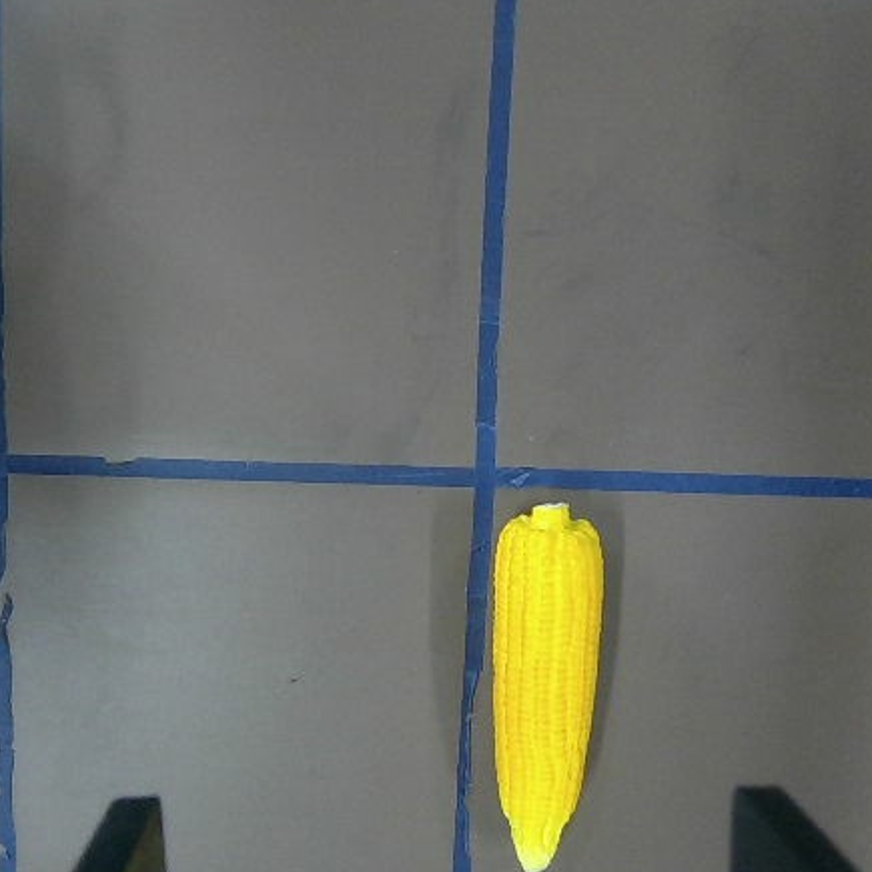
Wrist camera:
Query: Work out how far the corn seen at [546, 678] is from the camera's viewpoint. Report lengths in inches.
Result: 16.9 inches.
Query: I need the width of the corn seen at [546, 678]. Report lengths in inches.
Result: 2.0 inches.
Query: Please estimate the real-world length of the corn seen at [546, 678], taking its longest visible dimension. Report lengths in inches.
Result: 7.1 inches.
